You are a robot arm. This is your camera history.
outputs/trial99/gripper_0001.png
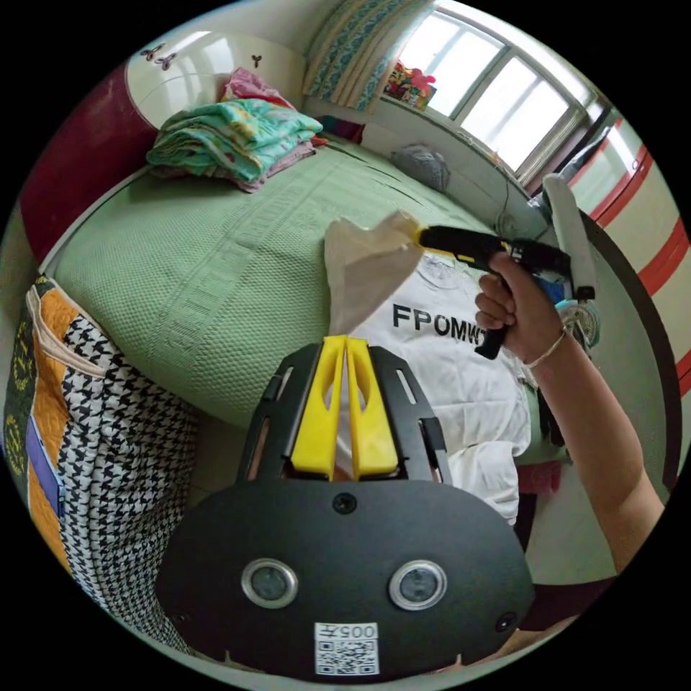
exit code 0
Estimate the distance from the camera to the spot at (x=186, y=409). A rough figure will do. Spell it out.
three hundred fifty millimetres
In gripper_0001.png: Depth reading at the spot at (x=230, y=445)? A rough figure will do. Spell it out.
five hundred thirty-five millimetres
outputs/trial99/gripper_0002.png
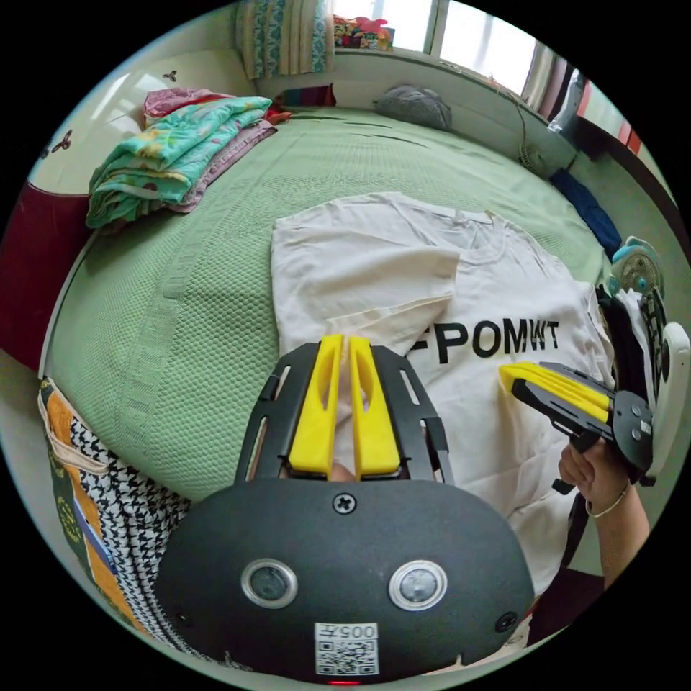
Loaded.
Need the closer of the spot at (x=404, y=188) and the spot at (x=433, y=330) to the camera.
the spot at (x=433, y=330)
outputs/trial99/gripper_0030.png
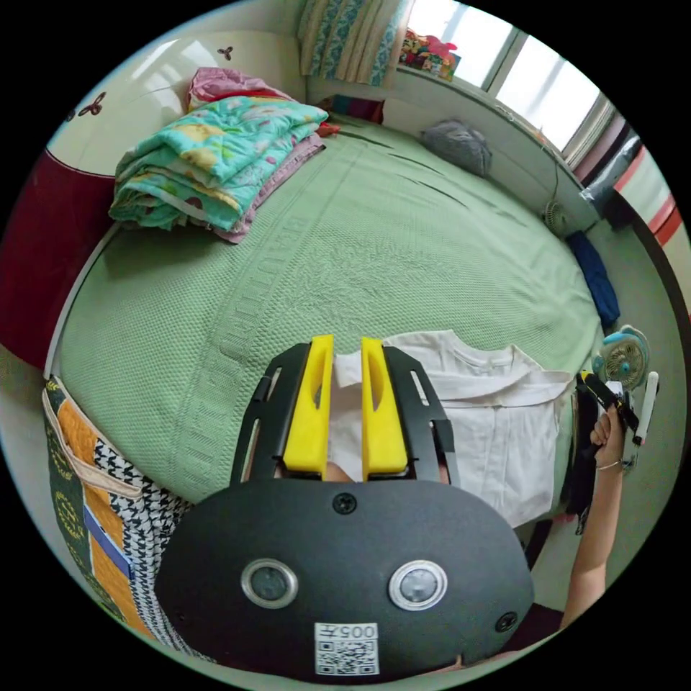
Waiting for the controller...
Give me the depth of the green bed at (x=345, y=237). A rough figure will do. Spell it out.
three hundred forty-seven millimetres
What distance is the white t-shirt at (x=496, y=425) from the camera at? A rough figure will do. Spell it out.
two hundred eighty-six millimetres
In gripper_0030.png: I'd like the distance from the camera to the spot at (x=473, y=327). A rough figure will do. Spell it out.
three hundred twenty-seven millimetres
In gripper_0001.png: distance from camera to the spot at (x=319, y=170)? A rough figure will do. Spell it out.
five hundred thirty-four millimetres
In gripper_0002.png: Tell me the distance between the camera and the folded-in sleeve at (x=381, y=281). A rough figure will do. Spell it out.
two hundred one millimetres
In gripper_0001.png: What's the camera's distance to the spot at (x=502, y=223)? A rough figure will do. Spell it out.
one thousand ninety-eight millimetres
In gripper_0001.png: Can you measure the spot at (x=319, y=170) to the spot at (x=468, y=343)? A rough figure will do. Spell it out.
seven hundred twenty-two millimetres
